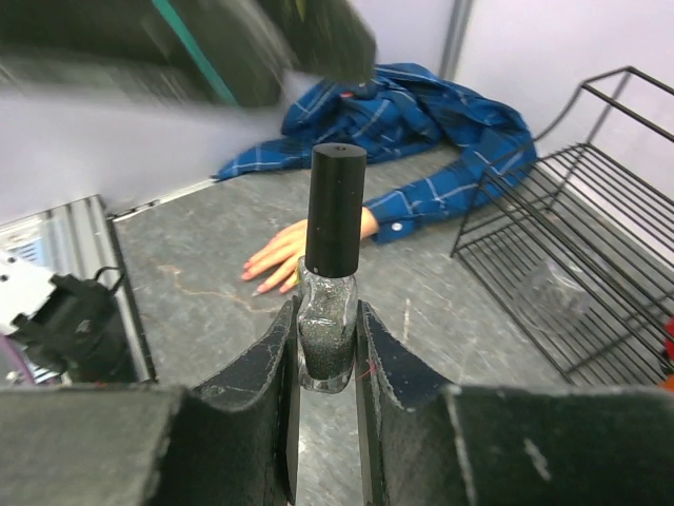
Prompt: In terms of distance from the camera, does the spot at pixel (112,124) exceed the spot at pixel (527,355)? Format: JSON
Response: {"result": true}

Prompt: In the actual world, the spot at pixel (523,122) is how far from the spot at pixel (471,62), in cm? Format: JSON
Response: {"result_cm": 24}

Prompt: The spot at pixel (112,124) is how far from the spot at pixel (527,355), in cm? Format: JSON
Response: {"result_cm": 68}

